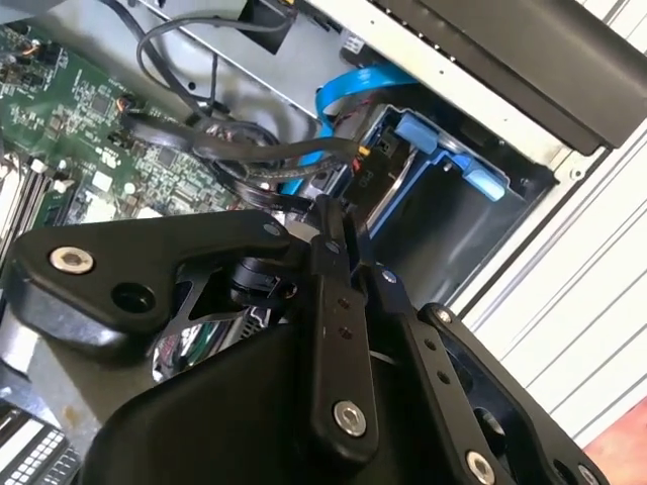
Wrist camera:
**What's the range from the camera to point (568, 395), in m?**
approximately 0.365 meters

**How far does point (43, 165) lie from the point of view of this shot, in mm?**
approximately 297 millimeters

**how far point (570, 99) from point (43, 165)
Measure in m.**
approximately 0.335 meters

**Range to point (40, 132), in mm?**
approximately 305 millimeters

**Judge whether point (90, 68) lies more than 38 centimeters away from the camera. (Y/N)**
N

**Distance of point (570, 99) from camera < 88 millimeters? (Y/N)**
N

